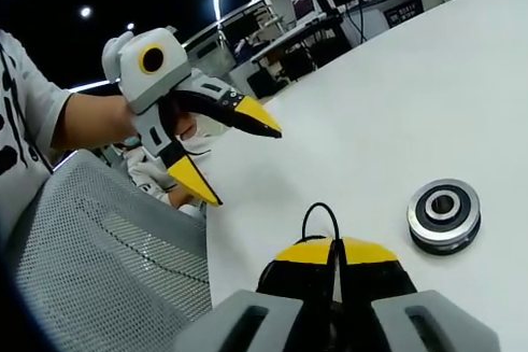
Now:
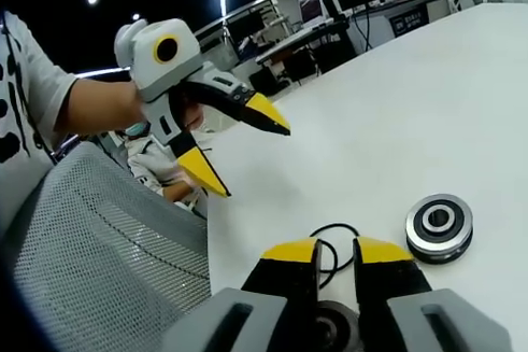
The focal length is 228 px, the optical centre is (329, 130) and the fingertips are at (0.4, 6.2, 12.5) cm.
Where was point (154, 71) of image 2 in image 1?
[141, 83]
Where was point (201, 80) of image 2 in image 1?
[190, 88]
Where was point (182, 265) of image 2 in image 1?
[185, 270]
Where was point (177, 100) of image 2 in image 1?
[168, 110]
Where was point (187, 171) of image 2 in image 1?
[179, 181]
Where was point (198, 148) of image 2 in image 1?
[188, 157]
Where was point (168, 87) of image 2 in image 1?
[157, 98]
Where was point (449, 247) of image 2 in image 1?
[456, 235]
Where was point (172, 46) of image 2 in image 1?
[158, 56]
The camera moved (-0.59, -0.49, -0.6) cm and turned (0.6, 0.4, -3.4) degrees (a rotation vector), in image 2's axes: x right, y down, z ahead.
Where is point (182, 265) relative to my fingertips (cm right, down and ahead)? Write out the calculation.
Same point in image 1: (185, 270)
Lens distortion: too large to triangulate
Estimated depth ~ 16.5 cm
Right of the camera ~ -14.9 cm
Down from the camera ~ 13.6 cm
Offset = (right, down, depth) - fingertips = (-14.9, 13.6, 16.5) - (0.4, 6.2, 12.5) = (-15.3, 7.4, 4.0) cm
Between the fingers? no
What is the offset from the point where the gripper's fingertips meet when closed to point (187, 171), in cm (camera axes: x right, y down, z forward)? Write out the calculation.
Same point in image 1: (179, 181)
Lens distortion: too large to triangulate
Estimated depth ~ 14.9 cm
Right of the camera ~ -10.9 cm
Down from the camera ~ 3.1 cm
Offset = (right, down, depth) - fingertips = (-10.9, 3.1, 14.9) - (0.4, 6.2, 12.5) = (-11.3, -3.1, 2.4) cm
Between the fingers? no
